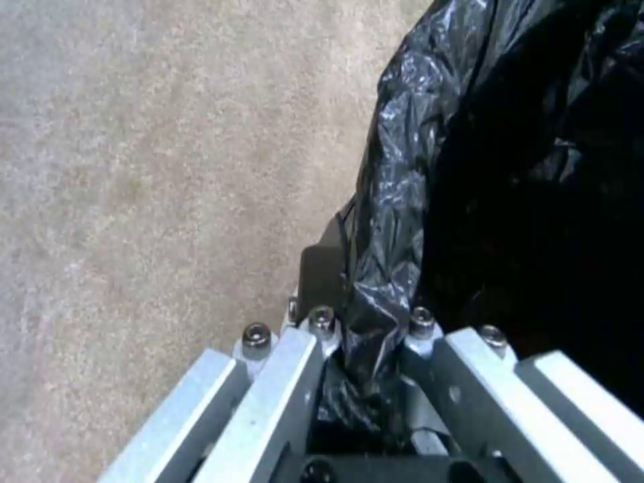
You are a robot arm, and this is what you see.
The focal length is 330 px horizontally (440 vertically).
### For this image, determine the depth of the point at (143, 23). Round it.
31 cm

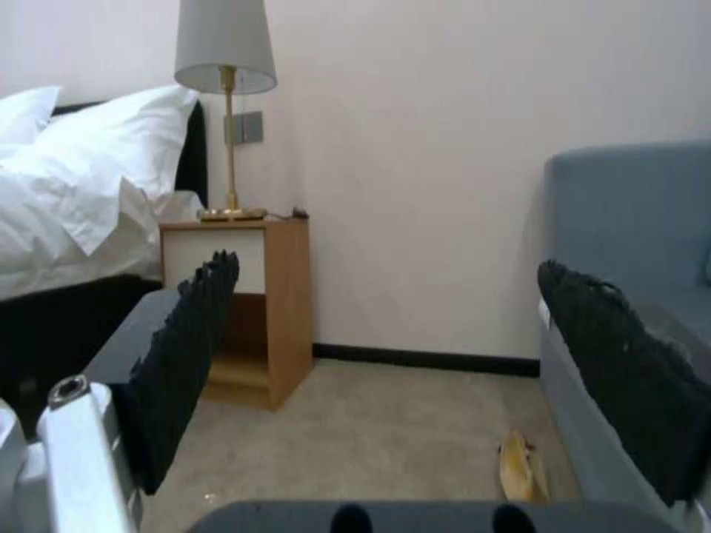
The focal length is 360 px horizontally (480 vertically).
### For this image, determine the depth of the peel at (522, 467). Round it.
77 cm

